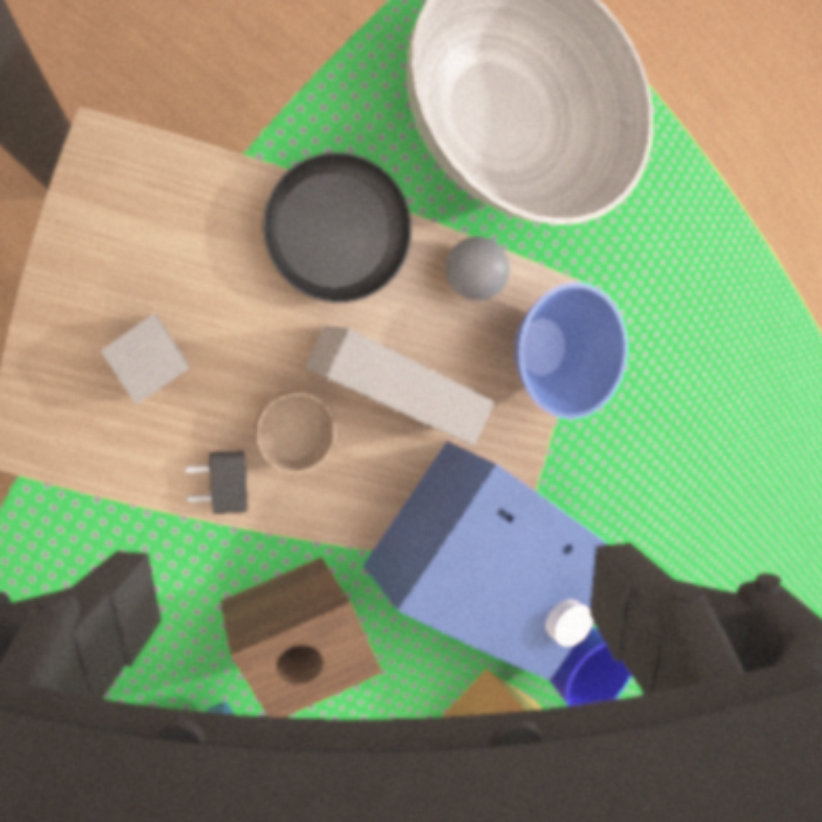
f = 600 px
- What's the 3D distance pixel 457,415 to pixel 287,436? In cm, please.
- About 10.8 cm.
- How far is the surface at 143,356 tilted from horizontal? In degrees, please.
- About 0°.
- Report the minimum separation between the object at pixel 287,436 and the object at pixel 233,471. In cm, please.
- About 1.0 cm.
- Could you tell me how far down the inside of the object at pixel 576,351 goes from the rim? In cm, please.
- About 4.2 cm.
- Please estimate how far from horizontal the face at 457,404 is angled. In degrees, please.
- About 0°.
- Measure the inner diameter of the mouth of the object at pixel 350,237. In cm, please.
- About 9.2 cm.
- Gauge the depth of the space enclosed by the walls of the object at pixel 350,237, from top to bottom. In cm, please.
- About 1.5 cm.
